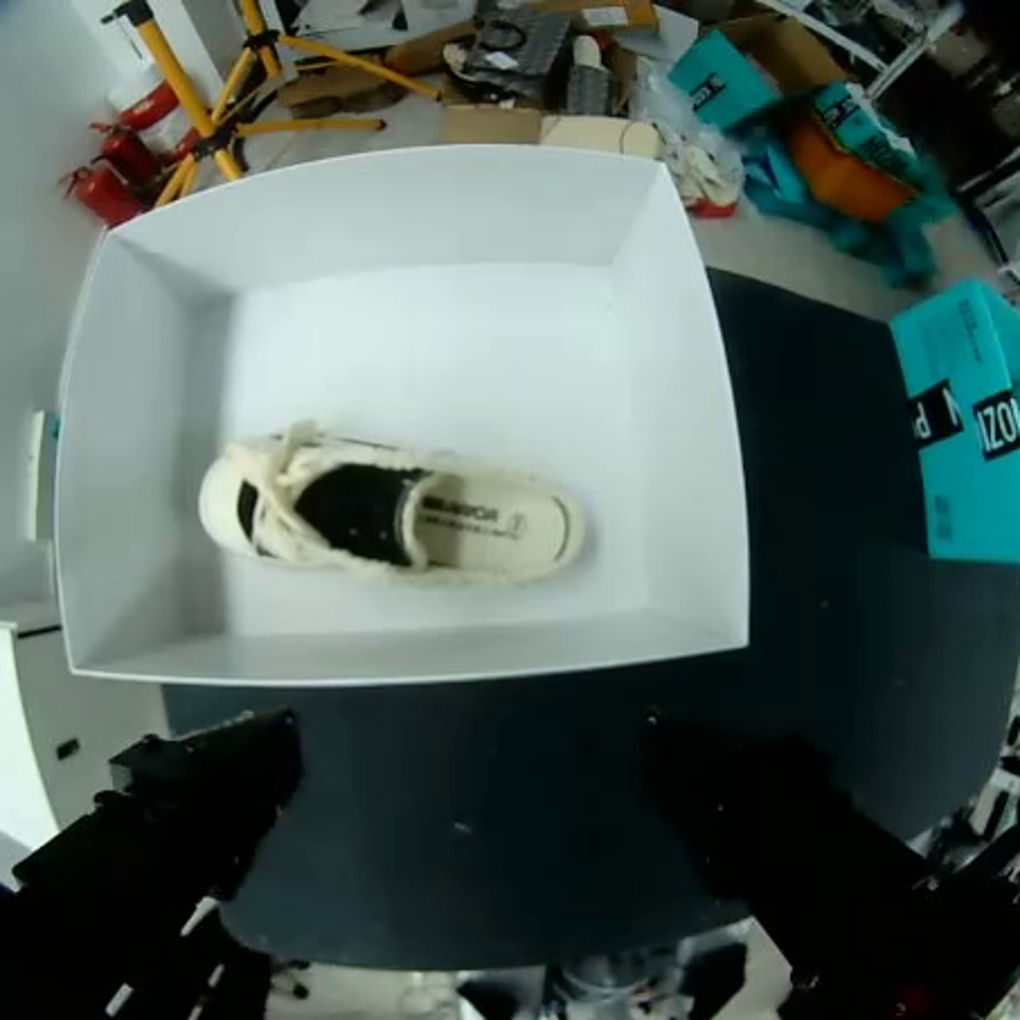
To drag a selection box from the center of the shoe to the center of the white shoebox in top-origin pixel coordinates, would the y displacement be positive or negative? negative
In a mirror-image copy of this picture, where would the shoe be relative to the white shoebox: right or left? right
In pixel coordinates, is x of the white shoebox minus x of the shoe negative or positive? positive
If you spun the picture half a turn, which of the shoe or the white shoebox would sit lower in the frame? the white shoebox
